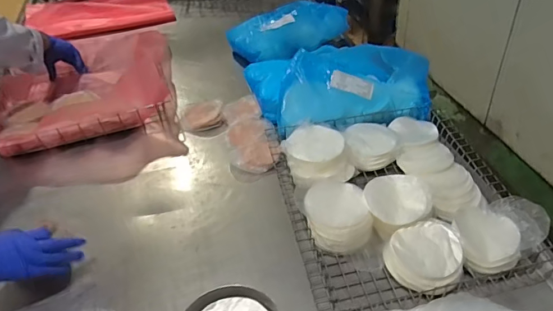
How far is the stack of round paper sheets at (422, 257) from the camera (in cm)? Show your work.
Endpoints: (382, 257), (463, 257)
True size ≈ 14.6 cm
Size in the image = 463 - 382 = 81 px
Focal length ≈ 430 px
Depth = focal length * true size / size in the image = 430 * 14.6 / 81 = 77.5 cm
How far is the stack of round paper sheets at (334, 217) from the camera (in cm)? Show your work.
Endpoints: (337, 181), (337, 254)
True size ≈ 14.2 cm
Size in the image = 254 - 181 = 73 px
Depth = focal length * true size / size in the image = 430 * 14.2 / 73 = 83.6 cm
